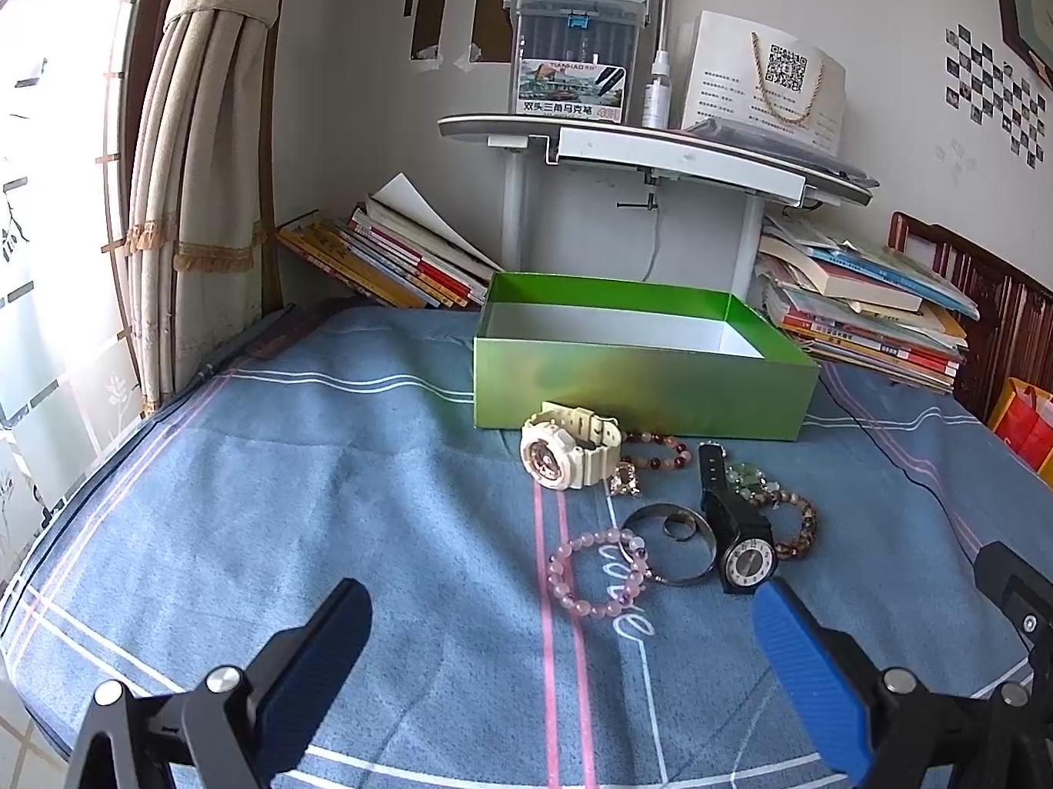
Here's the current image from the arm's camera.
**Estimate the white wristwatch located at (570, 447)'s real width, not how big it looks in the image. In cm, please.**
About 6.2 centimetres, judging by the image.

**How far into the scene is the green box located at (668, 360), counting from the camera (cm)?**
I'd say 32.8 centimetres.

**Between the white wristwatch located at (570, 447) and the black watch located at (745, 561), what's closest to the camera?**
That's the black watch.

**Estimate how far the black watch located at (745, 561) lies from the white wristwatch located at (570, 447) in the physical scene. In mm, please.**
roughly 120 millimetres

